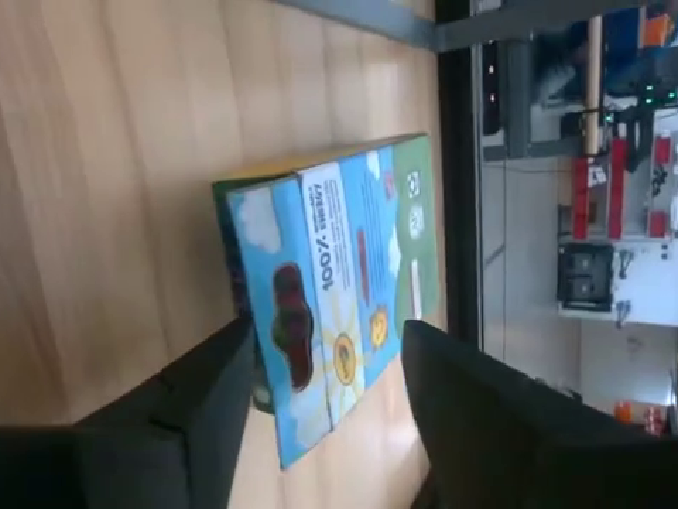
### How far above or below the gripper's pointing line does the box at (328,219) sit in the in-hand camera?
2.5 centimeters up

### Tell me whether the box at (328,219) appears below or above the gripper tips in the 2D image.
above

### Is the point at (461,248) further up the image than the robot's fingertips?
yes

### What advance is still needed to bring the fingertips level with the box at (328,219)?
1.2 centimeters

